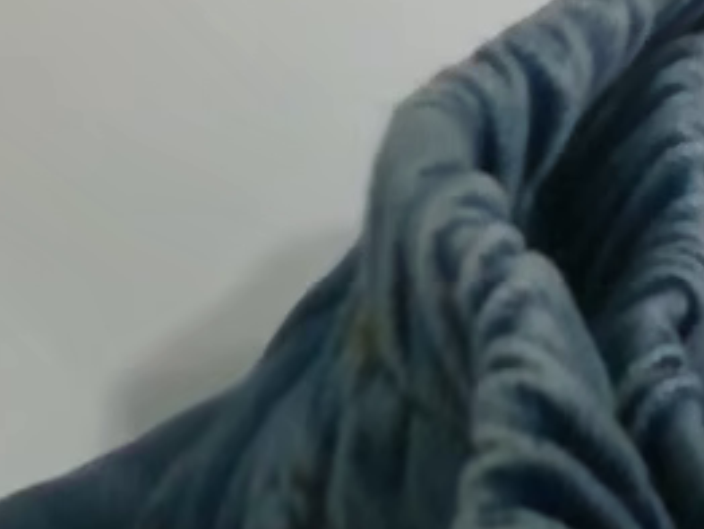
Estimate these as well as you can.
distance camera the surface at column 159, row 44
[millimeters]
463
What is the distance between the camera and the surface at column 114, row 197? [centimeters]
44.3
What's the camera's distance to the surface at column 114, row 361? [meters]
0.423
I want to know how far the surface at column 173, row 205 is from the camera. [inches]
17.4
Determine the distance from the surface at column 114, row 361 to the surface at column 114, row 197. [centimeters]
4.7
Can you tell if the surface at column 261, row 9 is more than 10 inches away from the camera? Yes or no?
Yes
